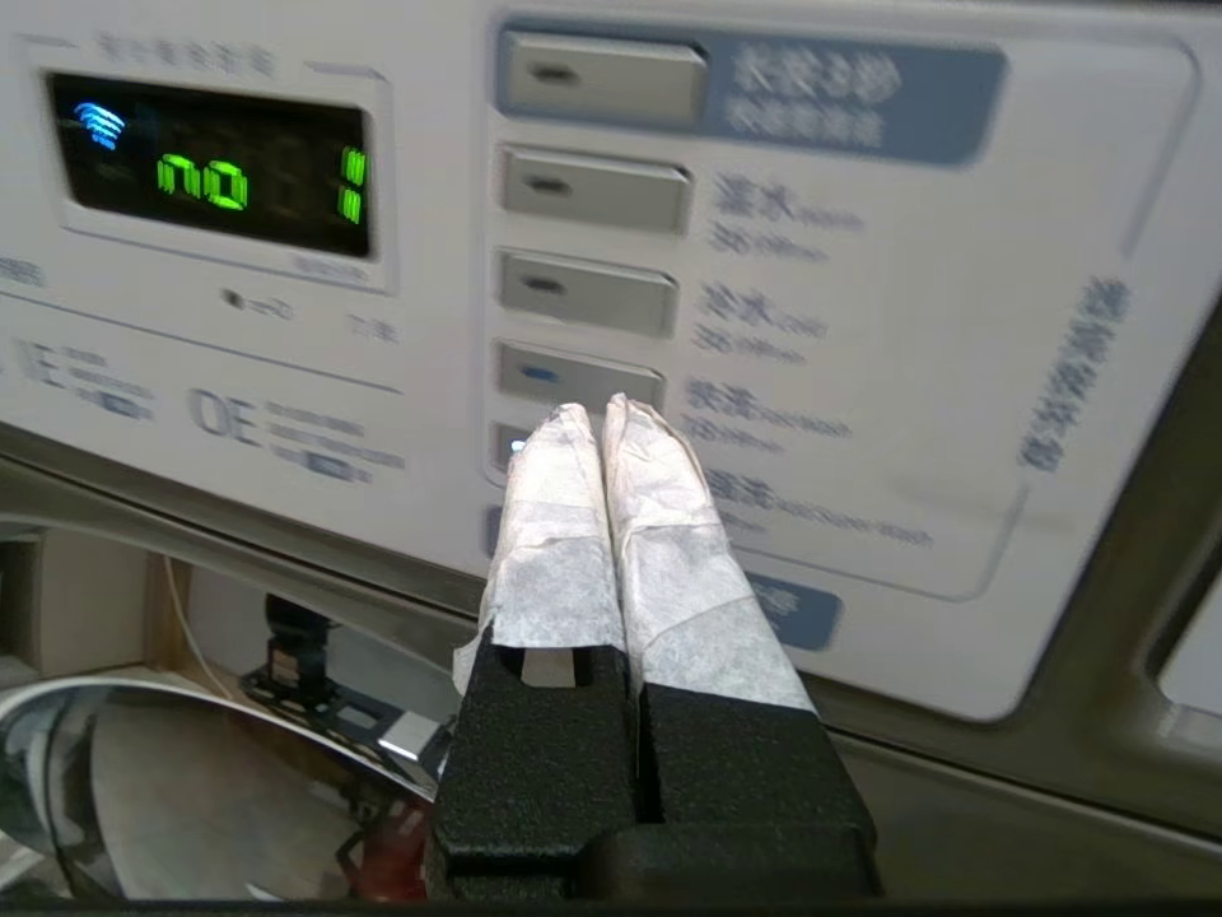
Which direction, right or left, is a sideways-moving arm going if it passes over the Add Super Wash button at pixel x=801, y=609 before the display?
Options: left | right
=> left
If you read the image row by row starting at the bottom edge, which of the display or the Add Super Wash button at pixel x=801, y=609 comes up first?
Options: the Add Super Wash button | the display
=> the Add Super Wash button
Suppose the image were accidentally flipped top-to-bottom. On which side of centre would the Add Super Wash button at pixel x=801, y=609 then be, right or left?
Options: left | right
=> right
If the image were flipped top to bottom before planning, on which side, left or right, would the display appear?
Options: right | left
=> left
